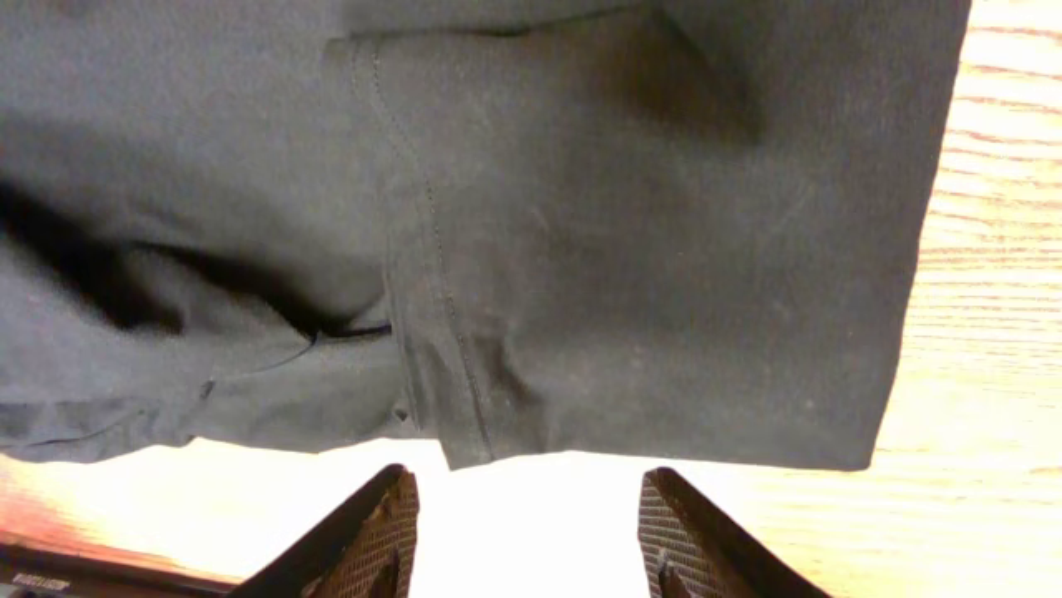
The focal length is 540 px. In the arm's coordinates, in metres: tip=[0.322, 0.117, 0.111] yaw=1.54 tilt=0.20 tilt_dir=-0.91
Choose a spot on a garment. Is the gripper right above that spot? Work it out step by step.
Garment: pixel (510, 230)
Spot straight below the gripper: (579, 225)
Offset right in the picture: about -0.025 m
Offset up in the picture: about -0.004 m
Picture right, in the arm's axes = (cos(yaw), sin(yaw)) = (cos(1.54), sin(1.54)) = (0.031, 1.000)
Picture up, in the arm's axes = (-sin(yaw), cos(yaw)) = (-1.000, 0.031)
Move = offset right * picture right + offset up * picture up = -0.025 * (0.031, 1.000) + (-0.004) * (-1.000, 0.031) = (0.003, -0.025) m
Target = tip + move = (0.322, 0.117) + (0.003, -0.025) = (0.325, 0.092) m
Length of the move = sqrt(0.003^2 + (-0.025)^2) = 0.025 m
Lined up (within 0.02 m)? 0.025 >= 0.02, so no
